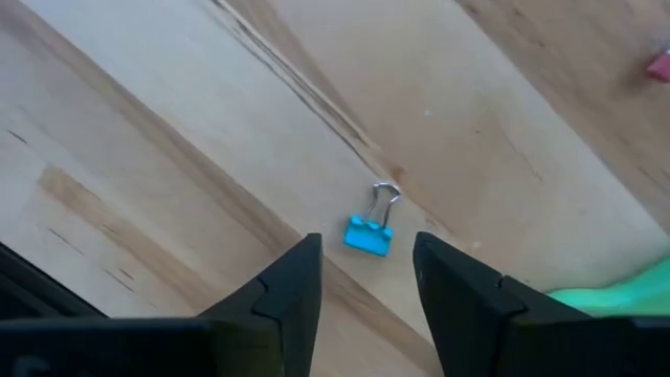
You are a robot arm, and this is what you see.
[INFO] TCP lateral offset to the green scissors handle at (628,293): 9.1 centimetres right
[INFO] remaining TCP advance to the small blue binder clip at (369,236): 1.4 centimetres
